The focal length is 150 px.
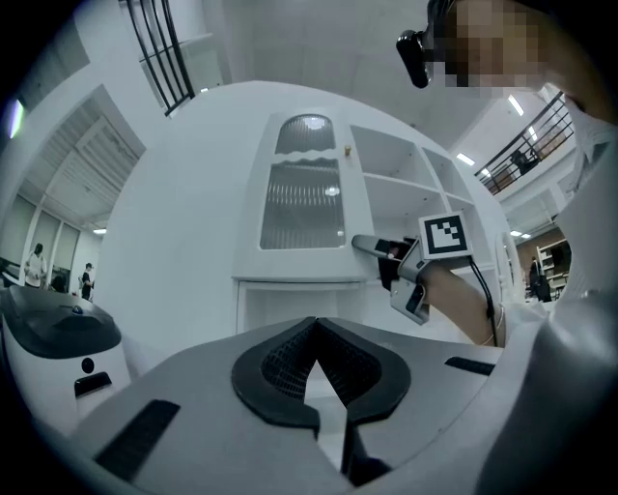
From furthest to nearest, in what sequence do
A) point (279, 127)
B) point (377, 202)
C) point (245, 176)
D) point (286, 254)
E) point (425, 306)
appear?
1. point (245, 176)
2. point (377, 202)
3. point (279, 127)
4. point (286, 254)
5. point (425, 306)

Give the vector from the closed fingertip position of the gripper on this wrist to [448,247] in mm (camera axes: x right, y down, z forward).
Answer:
(166, -53, 36)

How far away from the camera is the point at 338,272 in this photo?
0.989ft

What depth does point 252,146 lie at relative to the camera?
2.398 ft

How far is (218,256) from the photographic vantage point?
1.753 feet

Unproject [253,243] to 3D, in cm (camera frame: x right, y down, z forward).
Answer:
(-12.9, -0.7, 30.5)

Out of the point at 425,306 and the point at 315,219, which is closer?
the point at 425,306

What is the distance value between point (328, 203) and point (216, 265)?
0.494m

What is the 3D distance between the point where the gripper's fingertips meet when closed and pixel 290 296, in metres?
0.418

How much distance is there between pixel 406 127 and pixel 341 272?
1.748 m

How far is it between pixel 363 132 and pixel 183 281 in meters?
1.009

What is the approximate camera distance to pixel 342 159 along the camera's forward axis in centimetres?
39.1

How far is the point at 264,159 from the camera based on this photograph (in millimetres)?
382

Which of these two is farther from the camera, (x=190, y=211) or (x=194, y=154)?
(x=194, y=154)

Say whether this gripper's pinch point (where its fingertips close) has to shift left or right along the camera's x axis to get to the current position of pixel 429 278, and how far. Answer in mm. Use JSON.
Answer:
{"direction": "right", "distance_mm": 162}

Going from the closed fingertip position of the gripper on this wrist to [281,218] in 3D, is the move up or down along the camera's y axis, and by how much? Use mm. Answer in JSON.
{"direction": "up", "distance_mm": 119}

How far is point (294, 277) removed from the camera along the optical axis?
29.2 centimetres

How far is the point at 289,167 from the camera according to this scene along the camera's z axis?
38.2 cm

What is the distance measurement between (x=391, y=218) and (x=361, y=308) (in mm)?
542

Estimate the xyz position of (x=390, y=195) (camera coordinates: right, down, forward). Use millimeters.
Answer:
(302, -196, 506)

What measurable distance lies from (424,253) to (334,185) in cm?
28.4

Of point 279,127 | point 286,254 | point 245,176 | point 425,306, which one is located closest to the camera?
point 425,306

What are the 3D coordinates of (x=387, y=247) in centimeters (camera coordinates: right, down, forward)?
(12.3, 0.2, 22.2)

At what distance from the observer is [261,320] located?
1.381 feet

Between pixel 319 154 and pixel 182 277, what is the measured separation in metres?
0.706

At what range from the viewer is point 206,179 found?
635 millimetres

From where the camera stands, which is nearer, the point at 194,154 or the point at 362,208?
the point at 362,208
